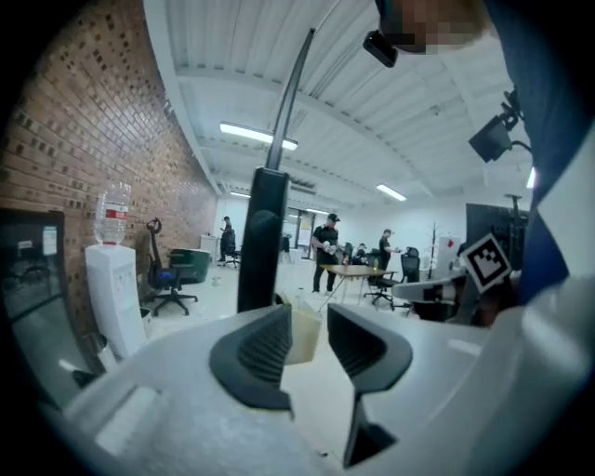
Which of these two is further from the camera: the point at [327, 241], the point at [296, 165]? the point at [296, 165]
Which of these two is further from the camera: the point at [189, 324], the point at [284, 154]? the point at [284, 154]
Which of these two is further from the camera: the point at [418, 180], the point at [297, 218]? the point at [297, 218]
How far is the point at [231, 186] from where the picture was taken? 3.96 m
